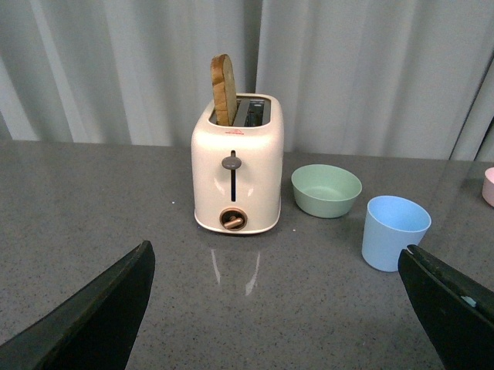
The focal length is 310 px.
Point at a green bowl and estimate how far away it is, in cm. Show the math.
Position in the image: (326, 190)
Edges: (294, 191), (360, 191)
Size in pixels = 360 - 294 = 66 px
Actual size ≈ 11.5 cm
Distance from the camera = focal length × actual size / size in pixels = 310 × 11.5 / 66 = 54.0 cm
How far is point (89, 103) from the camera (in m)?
0.716
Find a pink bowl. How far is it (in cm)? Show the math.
Position in the image: (488, 190)
Edges: (488, 169), (488, 203)
Size in pixels = 203 - 169 = 34 px
Actual size ≈ 6.5 cm
Distance from the camera = focal length × actual size / size in pixels = 310 × 6.5 / 34 = 59.3 cm
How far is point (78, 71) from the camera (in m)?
0.671
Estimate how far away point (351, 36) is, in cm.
59.8
